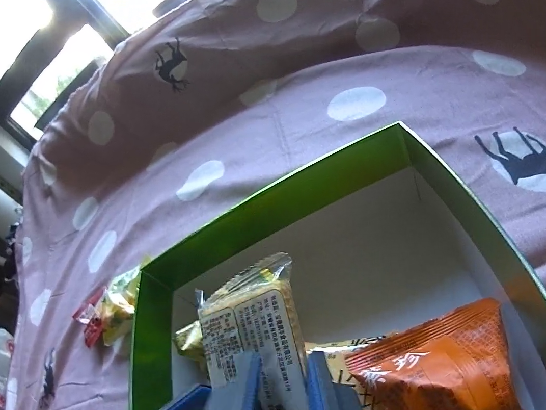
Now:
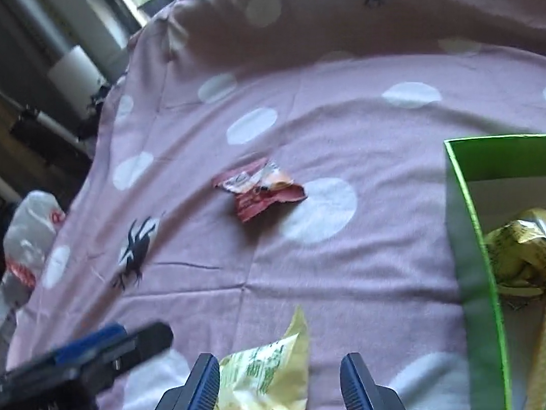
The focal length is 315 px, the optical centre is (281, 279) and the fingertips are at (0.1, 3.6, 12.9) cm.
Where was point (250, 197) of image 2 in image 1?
[89, 328]
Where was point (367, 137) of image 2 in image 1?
[164, 243]
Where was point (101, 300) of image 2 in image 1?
out of view
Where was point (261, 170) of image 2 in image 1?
[99, 300]
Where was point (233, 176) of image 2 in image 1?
[84, 309]
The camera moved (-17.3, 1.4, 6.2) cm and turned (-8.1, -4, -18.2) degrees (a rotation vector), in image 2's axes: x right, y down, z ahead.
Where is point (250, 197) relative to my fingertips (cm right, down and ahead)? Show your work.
Match in image 1: (89, 328)
Lens distortion: too large to triangulate
Depth by eye ≈ 26.7 cm
Right of the camera ≈ -2.8 cm
Down from the camera ≈ -7.2 cm
Offset = (right, down, depth) - fingertips = (-2.8, -7.2, 26.7) - (0.1, 3.6, 12.9) = (-2.9, -10.8, 13.8) cm
Would closing now pinch that exact spot? no
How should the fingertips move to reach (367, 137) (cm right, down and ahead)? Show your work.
Match in image 1: (164, 243)
Lens distortion: too large to triangulate
Depth by eye ≈ 28.4 cm
Right of the camera ≈ 8.6 cm
Down from the camera ≈ -14.2 cm
Offset = (right, down, depth) - fingertips = (8.6, -14.2, 28.4) - (0.1, 3.6, 12.9) = (8.5, -17.8, 15.5) cm
Would closing now pinch that exact spot? no
